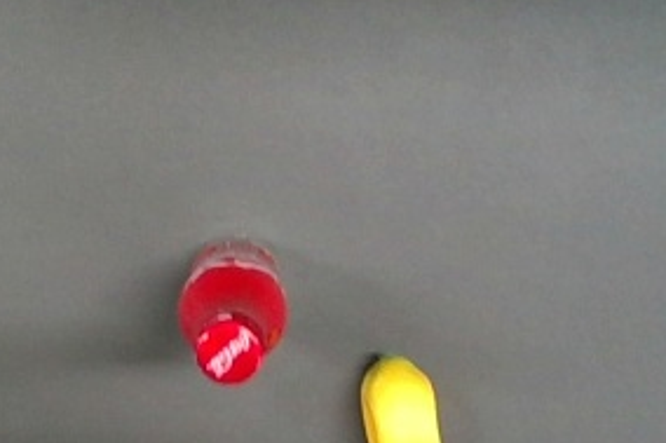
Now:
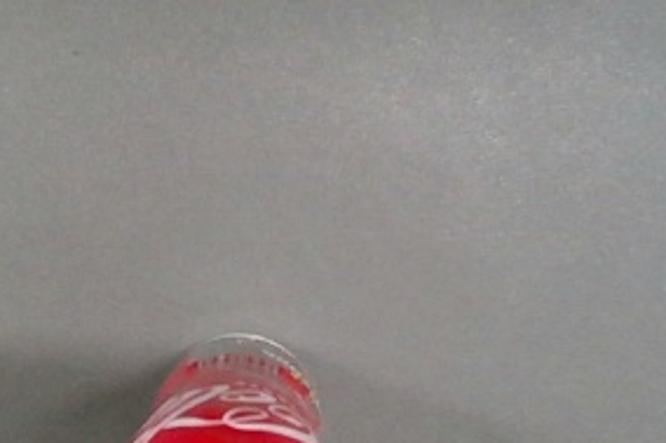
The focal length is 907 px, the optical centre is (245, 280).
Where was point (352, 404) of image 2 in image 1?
[291, 272]
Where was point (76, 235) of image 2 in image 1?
[135, 178]
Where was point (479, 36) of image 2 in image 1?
[361, 65]
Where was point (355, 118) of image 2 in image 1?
[291, 111]
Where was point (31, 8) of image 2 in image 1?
[109, 49]
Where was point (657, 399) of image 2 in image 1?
[461, 268]
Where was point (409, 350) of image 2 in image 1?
[322, 241]
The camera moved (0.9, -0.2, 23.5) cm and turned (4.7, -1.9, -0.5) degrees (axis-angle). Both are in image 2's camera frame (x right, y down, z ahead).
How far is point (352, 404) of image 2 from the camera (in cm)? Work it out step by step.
In image 1: (291, 272)
Lens distortion: small
With the camera's turn undone = (291, 272) rotated by (-4.7, 1.9, 0.5) degrees = (321, 347)
Parallax in y = 347 - 404 = -57 px
Pixels from centre = 347 - 280 = 67 px
Depth = (focal length * move down - pixels from centre * move ahead) / parallax = (907 * (-0.2) - 67 * 23.5) / (-57) = (-181.4 - 1574.5) / (-57) = -1755.9 / (-57) = 30.8 cm
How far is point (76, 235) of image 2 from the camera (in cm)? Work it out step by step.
In image 1: (135, 178)
Lens distortion: small
With the camera's turn undone = (135, 178) rotated by (-4.7, 1.9, 0.5) degrees = (167, 252)
Parallax in x = 167 - 76 = 91 px
Pixels from centre = 167 - 245 = -78 px
Depth = (focal length * move right - pixels from centre * move ahead) / parallax = (907 * 0.9 - (-78) * 23.5) / 91 = (816.3 - (-1833)) / 91 = 2649.3 / 91 = 29.1 cm
